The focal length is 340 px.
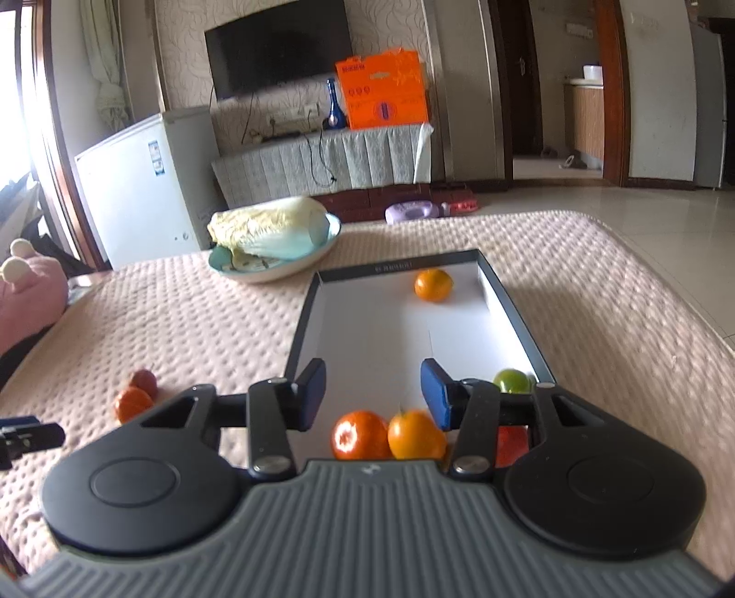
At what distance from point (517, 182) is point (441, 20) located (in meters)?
1.203

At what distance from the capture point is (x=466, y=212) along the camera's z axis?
1805mm

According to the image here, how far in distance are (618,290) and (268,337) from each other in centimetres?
37.9

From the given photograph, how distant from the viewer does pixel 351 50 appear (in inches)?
64.76

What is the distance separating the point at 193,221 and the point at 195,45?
4.179 ft

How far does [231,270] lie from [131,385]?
0.252 meters

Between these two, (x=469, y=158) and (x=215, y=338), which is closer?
(x=215, y=338)

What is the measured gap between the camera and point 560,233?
0.431 metres

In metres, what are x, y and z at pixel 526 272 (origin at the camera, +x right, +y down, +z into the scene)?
(0.177, -0.012, 0.365)

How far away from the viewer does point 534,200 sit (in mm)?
1922

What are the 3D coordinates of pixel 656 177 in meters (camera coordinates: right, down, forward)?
(2.195, -0.815, 1.856)

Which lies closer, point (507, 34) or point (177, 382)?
point (177, 382)

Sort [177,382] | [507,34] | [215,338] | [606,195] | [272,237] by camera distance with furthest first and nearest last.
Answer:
[507,34], [606,195], [272,237], [215,338], [177,382]

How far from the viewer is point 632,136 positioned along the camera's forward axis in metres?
1.734

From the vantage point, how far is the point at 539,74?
2.550 m

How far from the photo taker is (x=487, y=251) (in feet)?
1.382

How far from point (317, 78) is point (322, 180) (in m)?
0.714

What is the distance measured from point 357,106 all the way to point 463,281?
148.3 centimetres

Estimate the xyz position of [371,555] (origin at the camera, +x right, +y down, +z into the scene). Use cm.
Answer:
(0.0, 3.8, 3.6)

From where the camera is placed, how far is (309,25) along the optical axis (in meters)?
1.557

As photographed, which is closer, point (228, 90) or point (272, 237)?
point (272, 237)

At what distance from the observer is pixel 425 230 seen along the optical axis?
1.656 ft

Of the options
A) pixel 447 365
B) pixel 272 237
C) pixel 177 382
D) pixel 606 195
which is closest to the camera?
pixel 447 365
